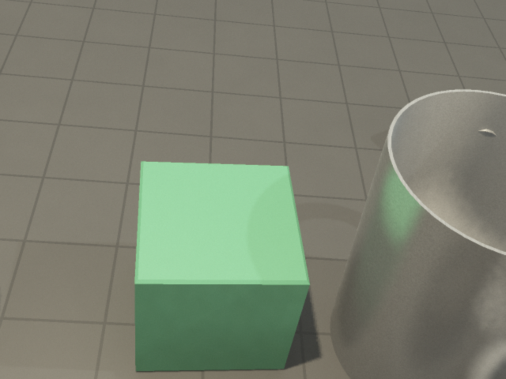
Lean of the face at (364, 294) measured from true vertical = 2 degrees
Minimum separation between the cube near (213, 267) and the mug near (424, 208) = 20 millimetres
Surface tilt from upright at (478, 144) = 2 degrees
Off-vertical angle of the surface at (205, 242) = 90 degrees
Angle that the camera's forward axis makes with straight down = 45 degrees
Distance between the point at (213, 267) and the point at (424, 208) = 72 millimetres
